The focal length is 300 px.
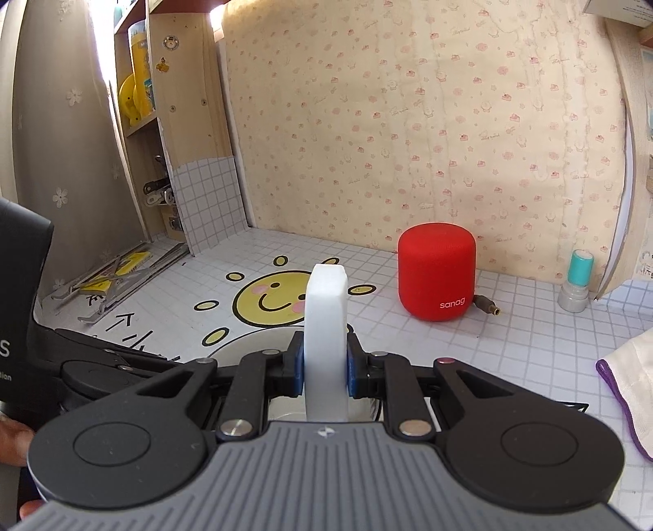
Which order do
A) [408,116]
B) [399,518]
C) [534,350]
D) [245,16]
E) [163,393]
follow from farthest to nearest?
1. [245,16]
2. [408,116]
3. [534,350]
4. [163,393]
5. [399,518]

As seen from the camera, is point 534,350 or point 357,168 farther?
point 357,168

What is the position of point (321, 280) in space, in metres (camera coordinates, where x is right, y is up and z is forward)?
(-0.002, -0.006, 0.121)

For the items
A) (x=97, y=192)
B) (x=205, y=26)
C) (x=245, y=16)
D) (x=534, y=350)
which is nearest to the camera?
(x=534, y=350)

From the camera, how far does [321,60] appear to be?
347mm

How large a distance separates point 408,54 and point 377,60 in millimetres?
42

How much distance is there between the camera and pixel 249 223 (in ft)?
2.027

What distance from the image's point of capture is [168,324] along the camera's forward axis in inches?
13.23

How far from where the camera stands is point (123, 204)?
570 millimetres

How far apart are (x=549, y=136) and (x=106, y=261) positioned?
0.770 m

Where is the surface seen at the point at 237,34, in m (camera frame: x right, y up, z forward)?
(-0.154, 0.399, 0.397)

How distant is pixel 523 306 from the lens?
284 mm

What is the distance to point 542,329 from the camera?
24.6cm

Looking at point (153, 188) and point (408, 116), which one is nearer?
point (408, 116)

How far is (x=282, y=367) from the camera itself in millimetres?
95

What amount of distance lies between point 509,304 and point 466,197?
136 mm

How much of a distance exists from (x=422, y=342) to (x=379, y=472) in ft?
0.787

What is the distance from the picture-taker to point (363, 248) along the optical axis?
458 millimetres

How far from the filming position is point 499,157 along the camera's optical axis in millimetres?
284

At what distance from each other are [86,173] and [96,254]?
17.9 centimetres

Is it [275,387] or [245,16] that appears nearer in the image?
[275,387]

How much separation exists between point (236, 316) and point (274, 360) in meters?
0.262

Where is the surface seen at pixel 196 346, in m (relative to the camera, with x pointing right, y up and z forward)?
(-0.140, -0.086, 0.298)
